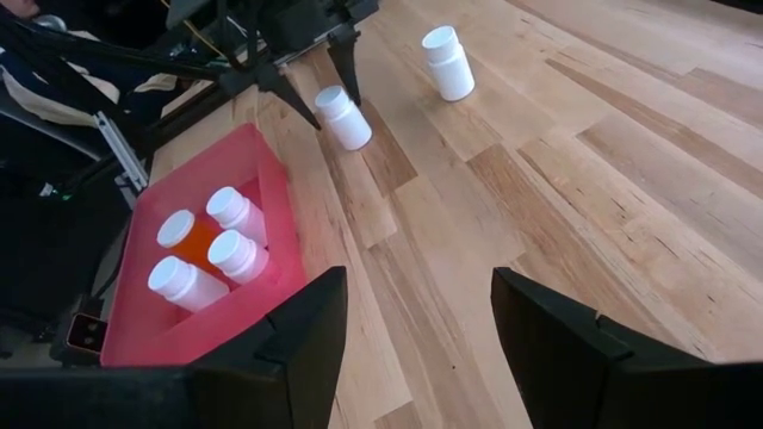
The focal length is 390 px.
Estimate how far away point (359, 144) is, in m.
0.47
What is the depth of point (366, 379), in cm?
29.7
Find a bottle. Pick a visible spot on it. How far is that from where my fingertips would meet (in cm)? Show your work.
Where the fingertips would meet: at (423, 280), depth ≈ 10.9 cm
Bottle: at (343, 117), depth ≈ 43.3 cm
Forward = object depth - fingertip depth = 43.3 - 10.9 = 32.4 cm
Right of the fingertips ≈ -5.7 cm
Down from the fingertips ≈ -12.7 cm
Total distance = √(forward² + right² + down²) = √(32.4² + (-5.7)² + (-12.7)²) = 35.3 cm
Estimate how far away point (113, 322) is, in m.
0.37
